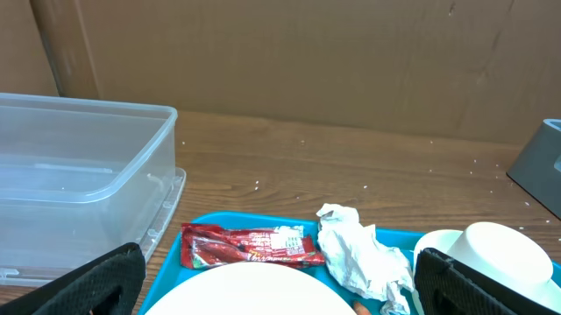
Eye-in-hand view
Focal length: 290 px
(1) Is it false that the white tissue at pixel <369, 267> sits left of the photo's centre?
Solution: Yes
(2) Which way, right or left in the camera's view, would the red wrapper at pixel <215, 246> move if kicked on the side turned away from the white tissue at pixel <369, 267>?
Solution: Right
